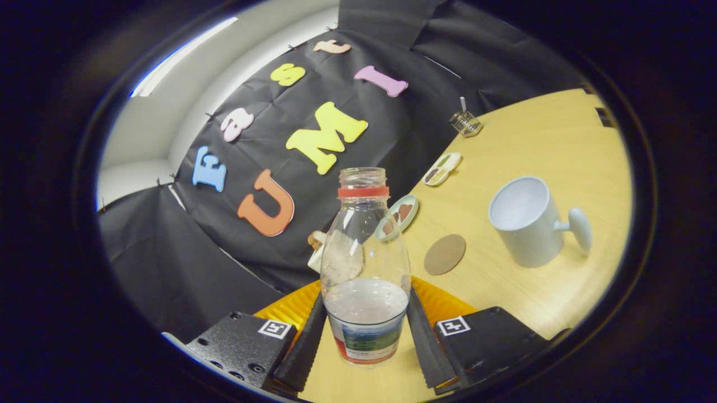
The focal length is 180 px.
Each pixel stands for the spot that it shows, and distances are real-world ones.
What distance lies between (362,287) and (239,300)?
3.052 feet

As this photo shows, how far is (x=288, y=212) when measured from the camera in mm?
831

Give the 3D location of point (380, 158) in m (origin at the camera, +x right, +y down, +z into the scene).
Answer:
(0.073, -0.261, 0.793)

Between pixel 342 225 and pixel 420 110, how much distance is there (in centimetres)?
93.4

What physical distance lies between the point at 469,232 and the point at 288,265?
33.91 inches

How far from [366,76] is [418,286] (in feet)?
3.562

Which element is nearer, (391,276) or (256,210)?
(391,276)

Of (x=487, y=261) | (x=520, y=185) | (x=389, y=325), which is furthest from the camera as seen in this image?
(x=487, y=261)

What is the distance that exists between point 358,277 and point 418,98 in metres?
1.011

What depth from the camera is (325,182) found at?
818 millimetres

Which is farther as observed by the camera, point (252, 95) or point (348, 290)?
point (252, 95)

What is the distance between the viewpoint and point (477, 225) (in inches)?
11.46

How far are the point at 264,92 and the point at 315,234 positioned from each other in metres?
1.045

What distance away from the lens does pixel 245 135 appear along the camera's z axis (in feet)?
2.646

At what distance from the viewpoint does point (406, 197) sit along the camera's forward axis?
64.2cm

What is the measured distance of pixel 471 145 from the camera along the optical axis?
1.799 feet

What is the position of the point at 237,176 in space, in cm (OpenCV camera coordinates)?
(-70.0, -20.8, 82.6)

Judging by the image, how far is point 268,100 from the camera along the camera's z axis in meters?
0.786

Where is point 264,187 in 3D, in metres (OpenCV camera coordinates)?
(-0.500, -0.124, 0.826)

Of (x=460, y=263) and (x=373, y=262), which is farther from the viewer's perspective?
(x=460, y=263)

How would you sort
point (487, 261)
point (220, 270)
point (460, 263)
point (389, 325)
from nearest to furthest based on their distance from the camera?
point (389, 325), point (487, 261), point (460, 263), point (220, 270)

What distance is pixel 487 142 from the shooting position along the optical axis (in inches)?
18.43

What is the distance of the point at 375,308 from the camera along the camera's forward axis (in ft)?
0.287
